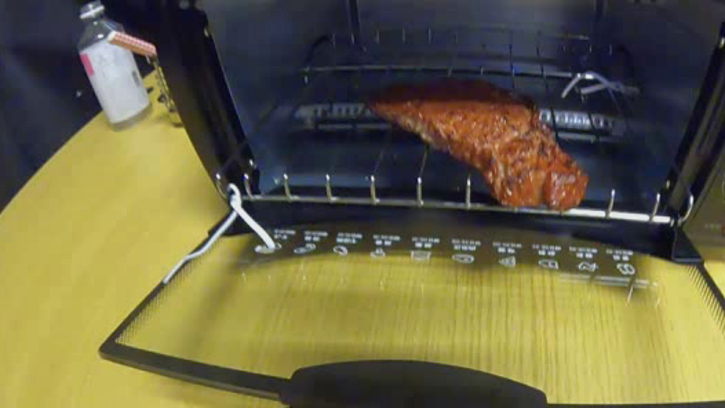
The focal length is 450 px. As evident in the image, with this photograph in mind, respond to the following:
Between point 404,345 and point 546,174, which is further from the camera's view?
point 404,345

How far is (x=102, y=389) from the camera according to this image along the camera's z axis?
0.22m

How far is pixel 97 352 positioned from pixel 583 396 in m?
0.29

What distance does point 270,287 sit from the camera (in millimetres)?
257

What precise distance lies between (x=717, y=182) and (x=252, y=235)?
0.897ft

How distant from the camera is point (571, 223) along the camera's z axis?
23.8cm

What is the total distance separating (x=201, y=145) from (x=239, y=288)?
0.320ft

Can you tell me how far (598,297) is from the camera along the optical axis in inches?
8.36

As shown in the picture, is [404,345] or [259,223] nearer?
[404,345]

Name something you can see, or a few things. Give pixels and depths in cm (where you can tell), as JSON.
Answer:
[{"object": "food", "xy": [488, 141], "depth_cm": 19.7}, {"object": "toaster oven", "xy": [474, 88]}, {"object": "small bottle", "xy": [112, 66], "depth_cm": 43.2}, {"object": "door", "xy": [447, 335], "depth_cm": 21.2}]

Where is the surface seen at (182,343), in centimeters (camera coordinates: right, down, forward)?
(-10.8, 8.6, 23.5)

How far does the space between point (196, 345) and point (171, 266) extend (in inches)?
3.06

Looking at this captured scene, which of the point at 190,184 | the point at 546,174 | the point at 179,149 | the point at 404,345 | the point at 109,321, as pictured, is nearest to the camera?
the point at 546,174

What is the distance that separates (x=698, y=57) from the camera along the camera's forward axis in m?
0.16

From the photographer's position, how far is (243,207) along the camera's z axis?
0.27m

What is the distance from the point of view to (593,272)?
0.742 feet

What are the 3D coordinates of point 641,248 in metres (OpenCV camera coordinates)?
(0.159, 0.025, 0.223)

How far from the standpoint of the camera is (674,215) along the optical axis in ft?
0.67
